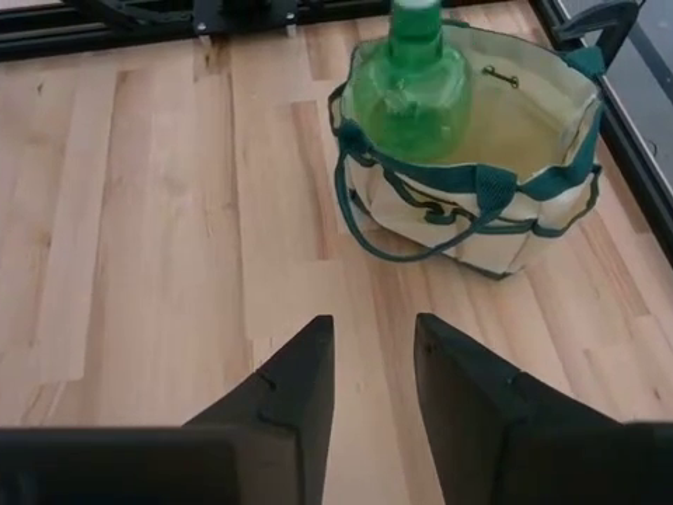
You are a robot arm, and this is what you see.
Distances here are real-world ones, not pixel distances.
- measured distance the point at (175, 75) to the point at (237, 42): 88 mm
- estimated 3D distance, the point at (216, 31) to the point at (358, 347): 414 mm
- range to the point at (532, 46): 338 mm
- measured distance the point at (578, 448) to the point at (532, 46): 360 mm
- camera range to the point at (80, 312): 403 mm
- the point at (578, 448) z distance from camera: 48 mm
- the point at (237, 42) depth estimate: 564 mm
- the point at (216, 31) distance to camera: 543 mm
